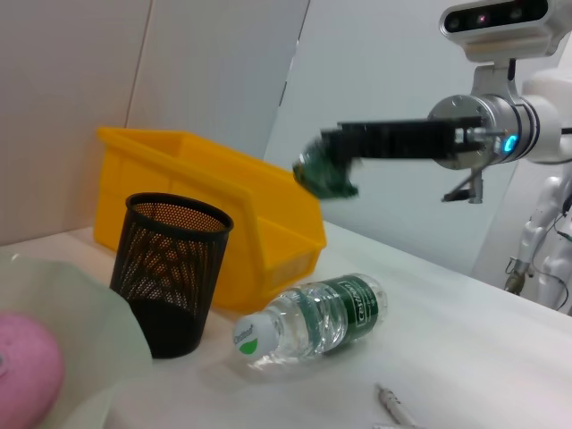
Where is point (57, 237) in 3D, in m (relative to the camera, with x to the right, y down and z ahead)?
(-0.228, 0.021, 0.563)

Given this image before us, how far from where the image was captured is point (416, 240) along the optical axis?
0.921 metres

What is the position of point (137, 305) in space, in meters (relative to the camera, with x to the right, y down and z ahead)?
(-0.104, 0.064, 0.398)

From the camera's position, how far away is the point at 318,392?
42.6 centimetres

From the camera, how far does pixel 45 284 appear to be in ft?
1.215

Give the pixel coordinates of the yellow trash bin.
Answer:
(241, 241)

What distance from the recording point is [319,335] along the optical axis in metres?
0.446

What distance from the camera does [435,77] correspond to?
86.9 centimetres

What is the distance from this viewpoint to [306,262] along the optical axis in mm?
568

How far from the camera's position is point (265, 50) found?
0.846 m

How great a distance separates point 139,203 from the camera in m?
0.427

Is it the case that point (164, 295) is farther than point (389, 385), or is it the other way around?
point (389, 385)

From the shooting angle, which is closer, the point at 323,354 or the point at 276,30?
the point at 323,354

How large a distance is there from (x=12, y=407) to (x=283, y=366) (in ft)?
0.725

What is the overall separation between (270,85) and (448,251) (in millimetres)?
404

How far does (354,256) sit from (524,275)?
192.5cm

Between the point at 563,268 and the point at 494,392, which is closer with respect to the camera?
the point at 494,392

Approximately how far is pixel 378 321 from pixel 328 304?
83mm
